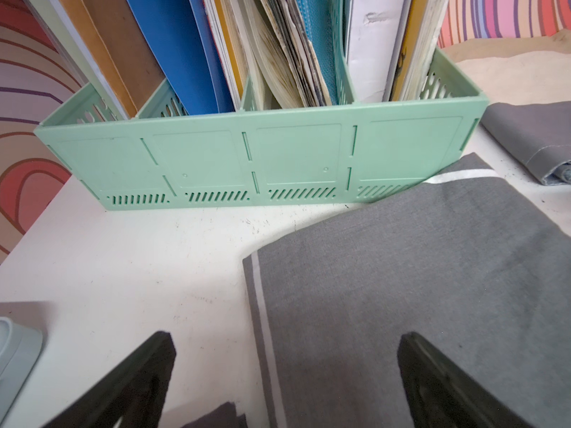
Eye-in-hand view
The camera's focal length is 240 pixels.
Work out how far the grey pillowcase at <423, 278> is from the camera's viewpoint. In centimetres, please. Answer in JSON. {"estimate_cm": 15.6}
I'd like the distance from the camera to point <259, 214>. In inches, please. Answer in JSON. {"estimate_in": 8.9}
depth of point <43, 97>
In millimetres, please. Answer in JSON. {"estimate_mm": 305}
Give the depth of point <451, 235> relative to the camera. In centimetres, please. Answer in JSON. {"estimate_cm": 16.8}
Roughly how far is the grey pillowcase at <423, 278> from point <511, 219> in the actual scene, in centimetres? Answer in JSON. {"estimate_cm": 7.3}
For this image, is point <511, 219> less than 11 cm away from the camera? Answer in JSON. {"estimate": false}
